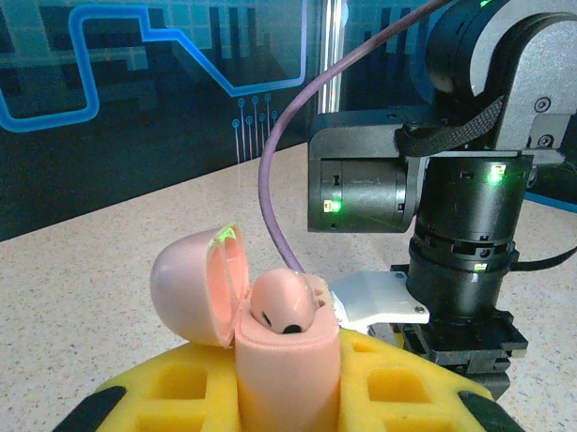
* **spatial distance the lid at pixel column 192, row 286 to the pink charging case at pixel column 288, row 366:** 0.02 m
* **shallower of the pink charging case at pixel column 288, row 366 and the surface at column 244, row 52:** The pink charging case at pixel column 288, row 366
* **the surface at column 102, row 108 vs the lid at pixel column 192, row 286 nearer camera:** The lid at pixel column 192, row 286
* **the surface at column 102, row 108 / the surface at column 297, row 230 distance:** 0.35 m
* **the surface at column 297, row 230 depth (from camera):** 0.54 m
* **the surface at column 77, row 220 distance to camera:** 0.56 m
